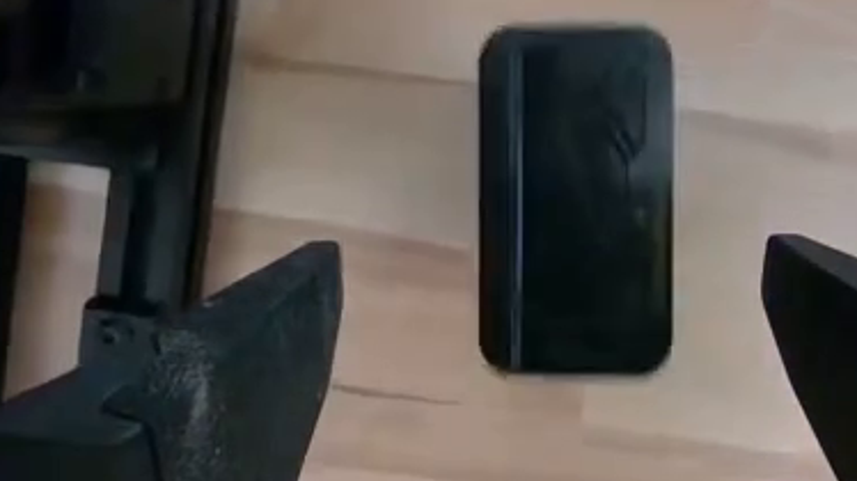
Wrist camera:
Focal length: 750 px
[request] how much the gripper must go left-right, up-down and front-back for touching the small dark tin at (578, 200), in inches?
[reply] 0.3in right, 0.2in up and 0.5in forward
